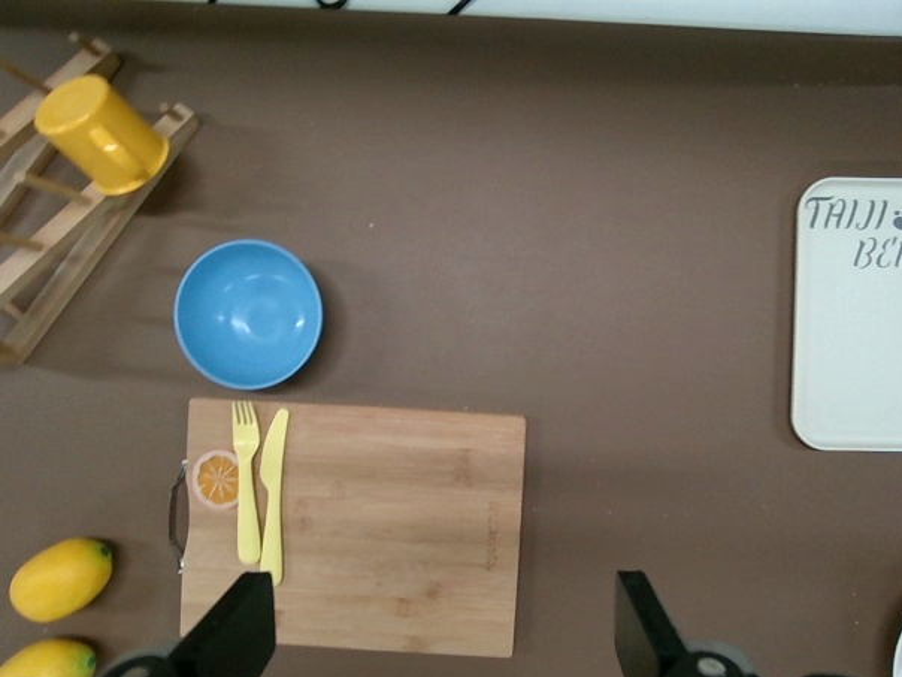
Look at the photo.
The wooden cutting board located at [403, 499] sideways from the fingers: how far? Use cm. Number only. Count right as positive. -6.7
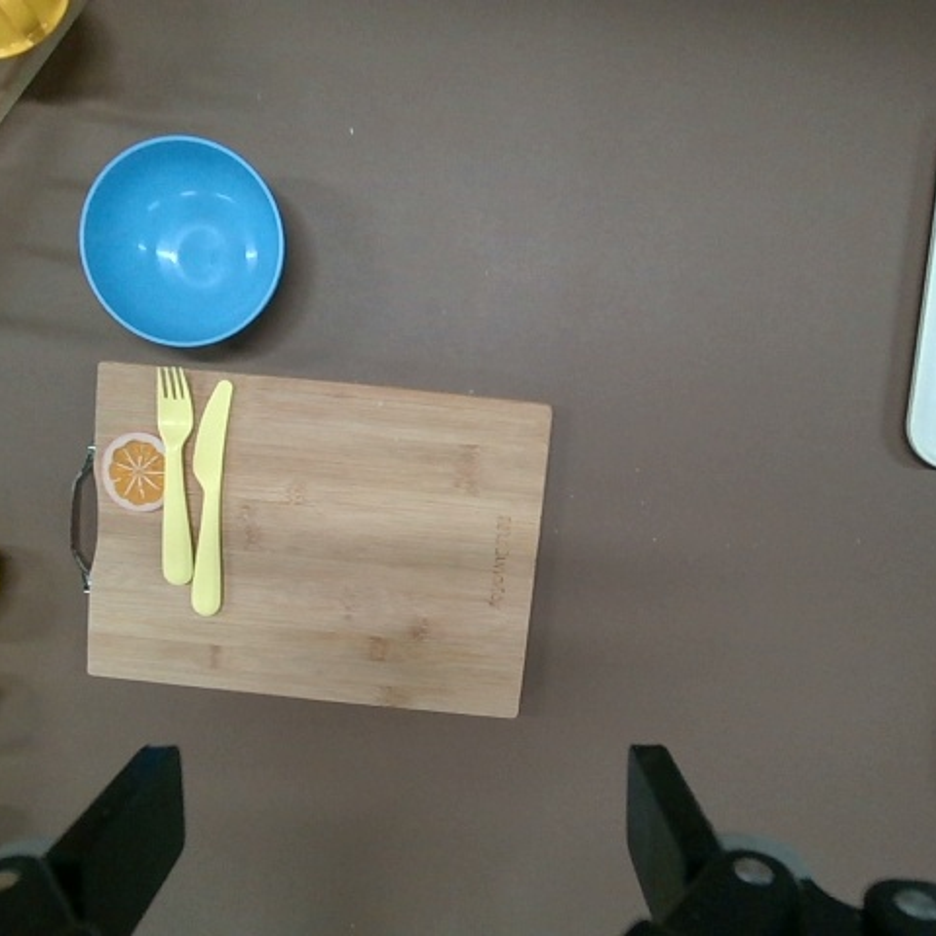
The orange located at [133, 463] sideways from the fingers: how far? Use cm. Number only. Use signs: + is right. -22.4
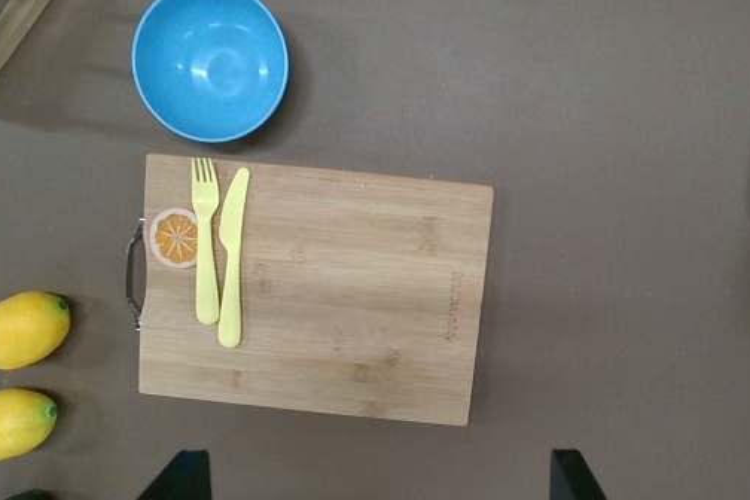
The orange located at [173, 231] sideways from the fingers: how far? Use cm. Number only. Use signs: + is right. -22.3
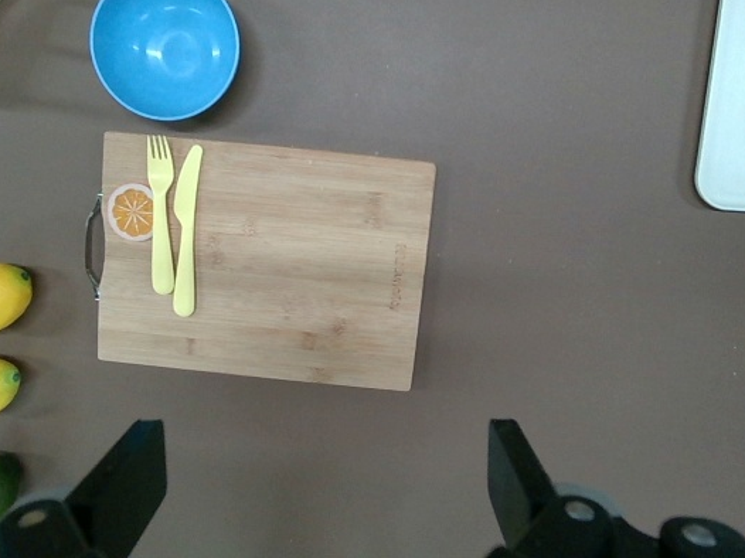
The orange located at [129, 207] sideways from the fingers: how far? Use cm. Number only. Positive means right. -22.3
